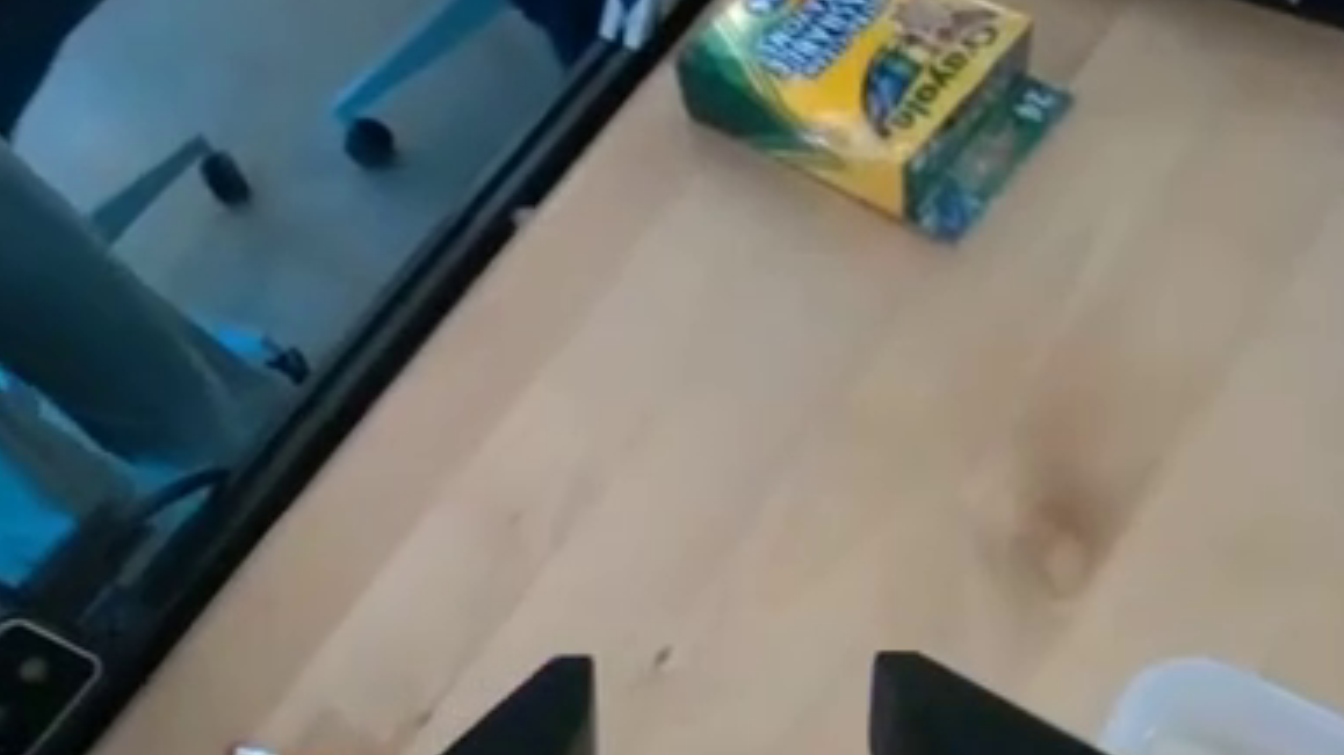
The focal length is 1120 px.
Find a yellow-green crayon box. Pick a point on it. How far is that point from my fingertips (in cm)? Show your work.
Where the fingertips would meet: pixel (750, 712), depth ≈ 10.9 cm
Yellow-green crayon box: pixel (858, 71), depth ≈ 37.1 cm
Ahead = object depth − fingertip depth = 37.1 − 10.9 = 26.2 cm
Right of the fingertips ≈ 6.1 cm
Down from the fingertips ≈ -16.8 cm
Straight-line distance = √(ahead² + right² + down²) = √(26.2² + 6.1² + (-16.8)²) = 31.7 cm
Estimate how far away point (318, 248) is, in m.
1.488
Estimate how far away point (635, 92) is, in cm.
44.5
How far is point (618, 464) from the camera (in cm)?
37.0
